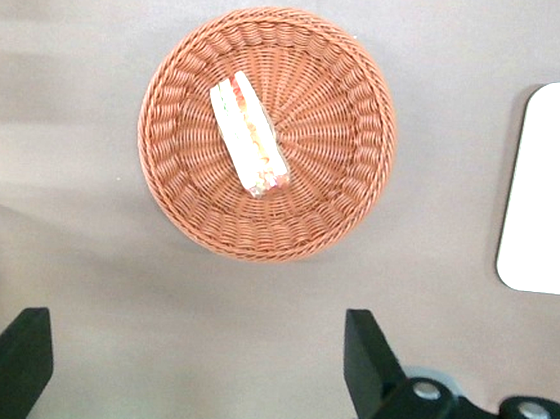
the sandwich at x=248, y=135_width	51mm.
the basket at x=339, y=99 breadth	295mm.
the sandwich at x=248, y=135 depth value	527mm.
